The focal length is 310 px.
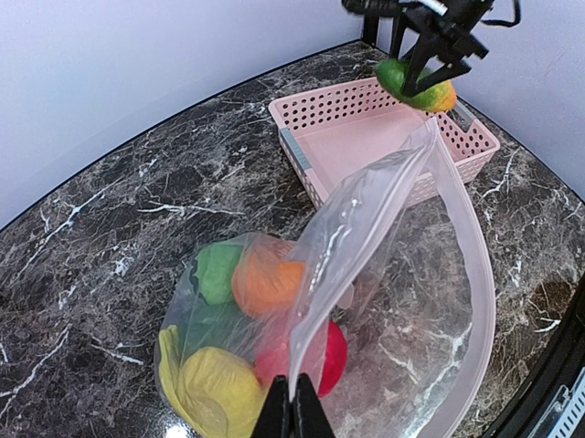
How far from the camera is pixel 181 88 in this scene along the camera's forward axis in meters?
0.561

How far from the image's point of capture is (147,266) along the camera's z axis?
1.299 ft

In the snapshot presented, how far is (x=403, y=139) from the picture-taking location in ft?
1.617

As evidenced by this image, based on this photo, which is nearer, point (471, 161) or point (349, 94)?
point (471, 161)

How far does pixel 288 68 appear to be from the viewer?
62.8cm

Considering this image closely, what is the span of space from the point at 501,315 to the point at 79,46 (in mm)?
739

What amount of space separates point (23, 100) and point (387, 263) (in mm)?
618

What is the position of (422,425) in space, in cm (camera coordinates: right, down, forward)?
(15.3, 22.7, 27.2)

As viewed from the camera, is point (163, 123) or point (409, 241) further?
point (163, 123)

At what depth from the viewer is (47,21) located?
0.314 meters

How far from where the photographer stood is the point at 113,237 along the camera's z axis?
423 millimetres

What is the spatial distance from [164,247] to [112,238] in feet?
0.303

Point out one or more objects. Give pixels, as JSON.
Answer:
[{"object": "clear zip-top bag", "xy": [402, 237]}, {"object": "red round fruit", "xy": [331, 359]}]

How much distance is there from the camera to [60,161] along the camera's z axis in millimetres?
487

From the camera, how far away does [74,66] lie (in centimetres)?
39.5

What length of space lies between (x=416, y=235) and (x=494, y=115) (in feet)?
1.424

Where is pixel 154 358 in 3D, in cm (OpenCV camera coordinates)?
(-15.2, 16.2, 32.3)

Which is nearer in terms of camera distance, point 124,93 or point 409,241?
point 409,241
